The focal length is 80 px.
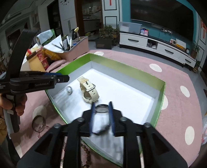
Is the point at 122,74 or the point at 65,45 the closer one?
the point at 122,74

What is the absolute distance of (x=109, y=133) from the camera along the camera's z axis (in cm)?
15.4

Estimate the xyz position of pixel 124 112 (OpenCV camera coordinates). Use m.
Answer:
(0.056, 0.074, 0.189)

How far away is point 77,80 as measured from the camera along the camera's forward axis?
28.5 cm

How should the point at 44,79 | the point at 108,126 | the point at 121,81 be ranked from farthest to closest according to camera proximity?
the point at 121,81, the point at 108,126, the point at 44,79

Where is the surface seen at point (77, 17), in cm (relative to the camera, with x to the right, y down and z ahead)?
(-77.3, -206.0, 174.9)

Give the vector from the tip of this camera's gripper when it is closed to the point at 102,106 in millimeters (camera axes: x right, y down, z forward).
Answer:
(0, 18, 58)

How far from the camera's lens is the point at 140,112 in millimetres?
183

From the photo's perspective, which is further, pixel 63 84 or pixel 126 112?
pixel 63 84

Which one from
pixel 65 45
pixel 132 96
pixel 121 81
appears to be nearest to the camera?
pixel 132 96

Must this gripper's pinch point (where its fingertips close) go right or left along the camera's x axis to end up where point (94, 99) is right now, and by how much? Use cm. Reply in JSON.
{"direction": "left", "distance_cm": 2.0}

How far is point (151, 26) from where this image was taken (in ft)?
3.895

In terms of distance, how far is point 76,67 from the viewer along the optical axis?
270 millimetres

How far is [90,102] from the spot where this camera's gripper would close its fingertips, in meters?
0.084

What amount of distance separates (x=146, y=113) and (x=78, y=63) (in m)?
0.269

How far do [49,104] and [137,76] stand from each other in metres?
0.290

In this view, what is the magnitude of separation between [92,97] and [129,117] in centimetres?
10.6

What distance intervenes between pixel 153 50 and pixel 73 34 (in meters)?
1.603

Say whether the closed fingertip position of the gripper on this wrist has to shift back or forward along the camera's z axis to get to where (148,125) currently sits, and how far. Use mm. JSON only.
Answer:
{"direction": "back", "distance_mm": 66}

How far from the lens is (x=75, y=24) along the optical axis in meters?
1.911

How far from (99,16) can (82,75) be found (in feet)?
13.203

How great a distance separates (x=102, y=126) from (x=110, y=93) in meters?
0.104

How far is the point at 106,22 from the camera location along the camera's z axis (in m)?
1.589

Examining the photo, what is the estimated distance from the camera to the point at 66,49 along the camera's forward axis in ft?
1.267

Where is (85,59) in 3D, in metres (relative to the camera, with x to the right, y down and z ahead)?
(-0.063, -0.093, 0.286)

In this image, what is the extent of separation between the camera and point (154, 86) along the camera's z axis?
0.185m
